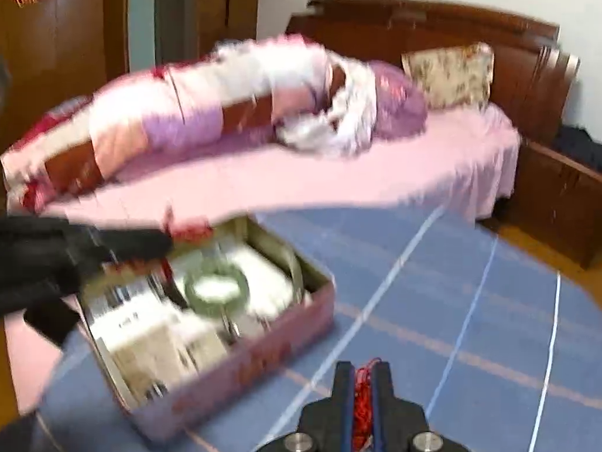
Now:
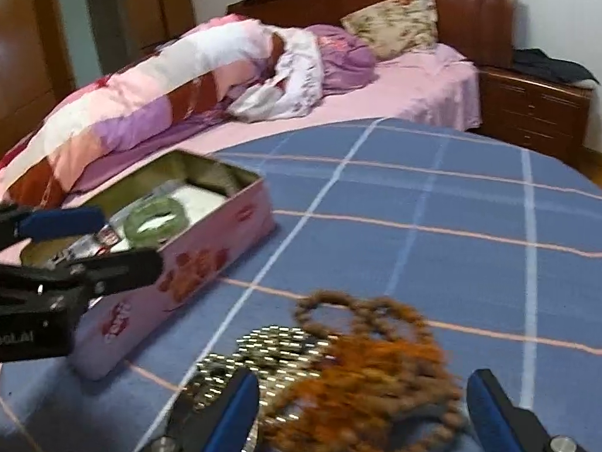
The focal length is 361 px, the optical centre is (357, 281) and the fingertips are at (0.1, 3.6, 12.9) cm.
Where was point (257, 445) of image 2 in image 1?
out of view
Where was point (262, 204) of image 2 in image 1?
[326, 307]
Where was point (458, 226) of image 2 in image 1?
[490, 356]
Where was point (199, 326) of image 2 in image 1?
[261, 415]
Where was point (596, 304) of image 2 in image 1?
[584, 449]
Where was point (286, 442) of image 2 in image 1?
out of view
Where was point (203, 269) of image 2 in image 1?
[267, 360]
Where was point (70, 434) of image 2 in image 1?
out of view
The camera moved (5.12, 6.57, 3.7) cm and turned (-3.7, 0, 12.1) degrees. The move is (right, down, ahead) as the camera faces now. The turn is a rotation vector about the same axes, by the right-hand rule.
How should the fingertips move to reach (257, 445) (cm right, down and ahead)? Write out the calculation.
Match in image 1: out of view, so can't triangulate
Depth ≈ 14.2 cm
Right of the camera ≈ -4.4 cm
Down from the camera ≈ 7.2 cm
From the fingertips = (right, down, depth) - fingertips = (-4.4, 7.2, 14.2) - (0.1, 3.6, 12.9) = (-4.5, 3.6, 1.3) cm
Between the fingers? no
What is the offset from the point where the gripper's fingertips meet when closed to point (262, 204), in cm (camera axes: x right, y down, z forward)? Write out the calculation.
Match in image 1: (326, 307)
Lens distortion: small
Without the rotation = (326, 307) rotated by (3.7, 0, -12.1) degrees = (330, 290)
Shift in y = 290 - 204 = 86 px
Pixels from centre = 290 - 281 = 9 px
Depth = (focal length * move down - pixels from centre * move ahead) / shift = (361 * 6.57 - 9 * 3.7) / 86 = (2371.77 - 33.3) / 86 = 2338.47 / 86 = 27.2 cm
Right of the camera ≈ -7.5 cm
Down from the camera ≈ -6.0 cm
From the fingertips = (right, down, depth) - fingertips = (-7.5, -6.0, 27.2) - (0.1, 3.6, 12.9) = (-7.6, -9.6, 14.3) cm
Between the fingers? no
